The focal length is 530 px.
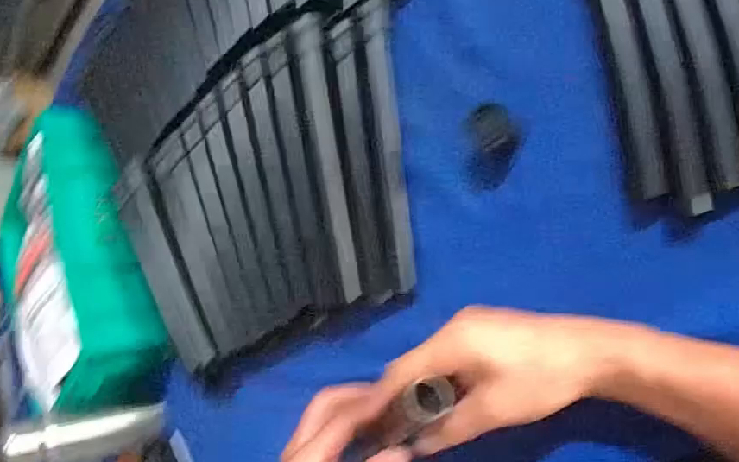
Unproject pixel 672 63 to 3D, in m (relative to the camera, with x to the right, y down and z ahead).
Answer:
(0.188, -0.113, 0.285)

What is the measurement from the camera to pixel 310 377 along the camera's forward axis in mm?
488

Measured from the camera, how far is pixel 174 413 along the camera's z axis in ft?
2.07

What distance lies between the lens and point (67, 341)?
0.54 m

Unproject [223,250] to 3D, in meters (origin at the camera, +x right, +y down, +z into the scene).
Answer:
(-0.144, 0.017, 0.507)

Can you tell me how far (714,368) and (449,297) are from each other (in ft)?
0.68

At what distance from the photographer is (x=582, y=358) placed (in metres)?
0.26

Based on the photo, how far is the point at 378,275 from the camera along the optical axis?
42.3 centimetres

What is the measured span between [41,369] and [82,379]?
3.30 inches

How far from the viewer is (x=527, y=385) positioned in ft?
0.87

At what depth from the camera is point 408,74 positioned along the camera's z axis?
42.2cm

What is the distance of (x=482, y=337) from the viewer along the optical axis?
28.8 cm

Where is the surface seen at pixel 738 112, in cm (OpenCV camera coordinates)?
(22.0, -8.1, 25.8)

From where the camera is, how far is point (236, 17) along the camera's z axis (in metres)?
0.48
